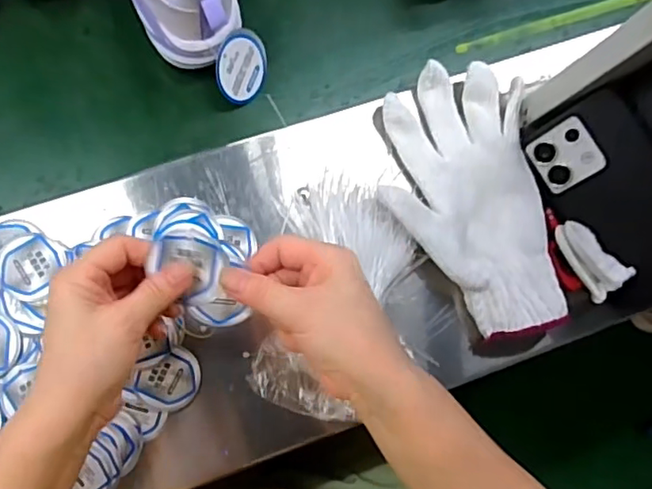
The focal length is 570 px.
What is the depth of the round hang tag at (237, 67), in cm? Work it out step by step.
Edges: (240, 28), (240, 106)
True size ≈ 6.1 cm
Apparent size = 106 − 28 = 78 px
Depth = focal length × true size ÷ apparent size = 570 × 6.1 ÷ 78 = 44.6 cm
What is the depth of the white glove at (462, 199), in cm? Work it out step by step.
Edges: (433, 60), (490, 340)
True size ≈ 22.4 cm
Apparent size = √((490 − 433)² + (340 − 60)²) = 286 px
Depth = focal length × true size ÷ apparent size = 570 × 22.4 ÷ 286 = 44.6 cm
